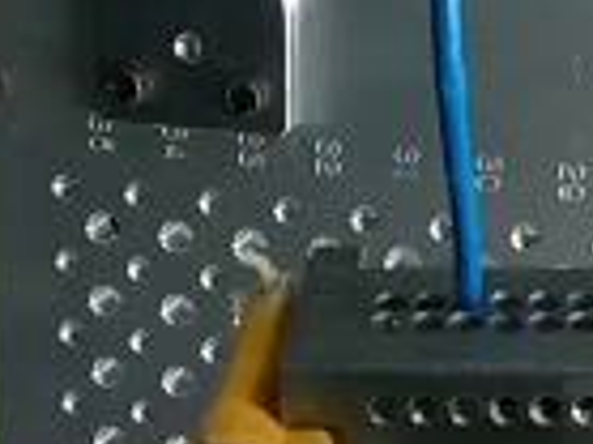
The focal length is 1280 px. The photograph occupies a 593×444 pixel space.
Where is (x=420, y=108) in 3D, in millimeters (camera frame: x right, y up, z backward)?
(29, 26, -300)

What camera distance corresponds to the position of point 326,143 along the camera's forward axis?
31.0cm

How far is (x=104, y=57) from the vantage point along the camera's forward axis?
320 millimetres

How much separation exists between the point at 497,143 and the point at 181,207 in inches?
3.29

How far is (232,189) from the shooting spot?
32.3cm

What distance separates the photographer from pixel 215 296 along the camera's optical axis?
33.4cm

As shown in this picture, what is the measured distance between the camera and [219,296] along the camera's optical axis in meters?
0.334

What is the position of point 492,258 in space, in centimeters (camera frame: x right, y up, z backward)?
(4.7, -0.9, -30.5)

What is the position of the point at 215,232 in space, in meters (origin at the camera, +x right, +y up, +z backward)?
(-0.020, -0.003, -0.328)

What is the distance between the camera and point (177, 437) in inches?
13.84

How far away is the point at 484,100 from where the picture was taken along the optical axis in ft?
0.962

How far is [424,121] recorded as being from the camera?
300 mm

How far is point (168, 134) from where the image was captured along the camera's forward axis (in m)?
0.325
